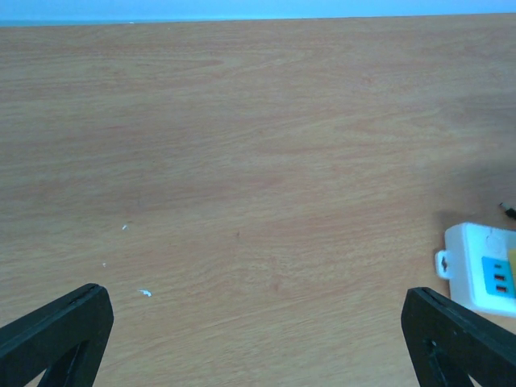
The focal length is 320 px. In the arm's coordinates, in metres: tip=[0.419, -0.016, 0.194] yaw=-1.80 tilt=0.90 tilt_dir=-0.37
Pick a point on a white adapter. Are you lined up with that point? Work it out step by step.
White adapter: at (473, 262)
Where the gripper would land if lowered straight down: (219, 323)
Error right in the image ≈ 0.229 m
Error up in the image ≈ 0.054 m
Image right, in the arm's axes = (cos(yaw), sin(yaw)) = (cos(-1.80), sin(-1.80)) = (-0.227, -0.974)
Image up, in the arm's axes = (-sin(yaw), cos(yaw)) = (0.974, -0.227)
Move = error right × image right + error up × image up = 0.229 × (-0.227, -0.974) + 0.054 × (0.974, -0.227) = (0.001, -0.235) m
Target = tip + move = (0.419, -0.016) + (0.001, -0.235) = (0.420, -0.251) m
Length of the move = √(0.001² + (-0.235)²) = 0.235 m
Lined up (within 0.02 m)? 0.235 ≥ 0.02, so no
